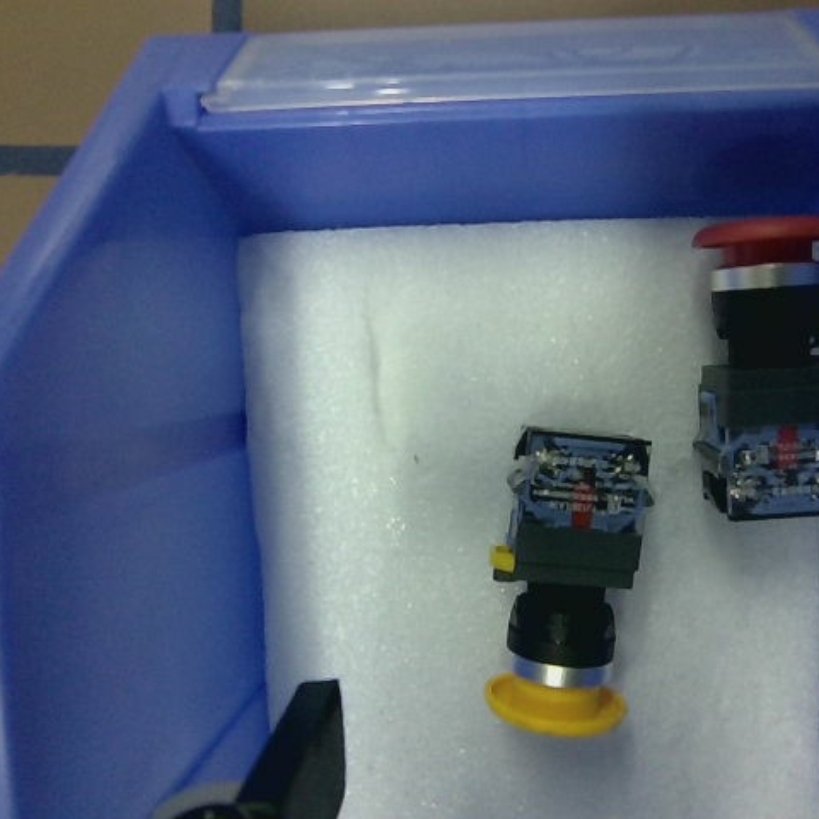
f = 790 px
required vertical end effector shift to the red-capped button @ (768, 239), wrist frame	0.097 m up
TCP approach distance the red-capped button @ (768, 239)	0.058 m
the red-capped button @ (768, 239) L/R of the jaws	right
